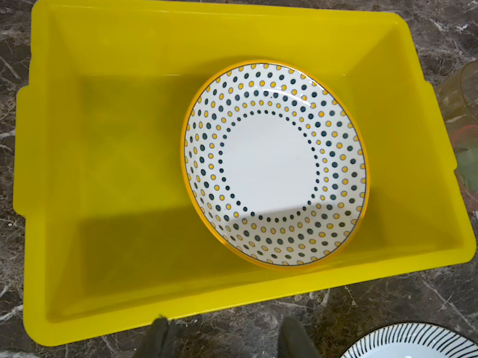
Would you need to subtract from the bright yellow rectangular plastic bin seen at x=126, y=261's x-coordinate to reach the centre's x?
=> no
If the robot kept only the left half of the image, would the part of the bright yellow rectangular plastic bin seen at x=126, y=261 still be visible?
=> yes
